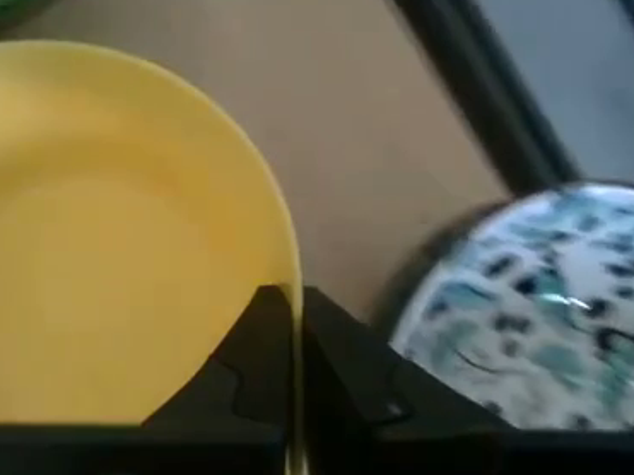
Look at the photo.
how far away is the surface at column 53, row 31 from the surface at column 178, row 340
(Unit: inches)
6.2 in

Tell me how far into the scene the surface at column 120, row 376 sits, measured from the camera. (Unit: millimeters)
132 mm

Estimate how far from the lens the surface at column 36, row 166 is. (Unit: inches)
5.1 in

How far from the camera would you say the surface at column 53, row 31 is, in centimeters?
21.5 cm

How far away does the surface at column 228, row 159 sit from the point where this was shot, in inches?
4.6 in

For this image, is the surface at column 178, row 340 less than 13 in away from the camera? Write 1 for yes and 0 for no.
1

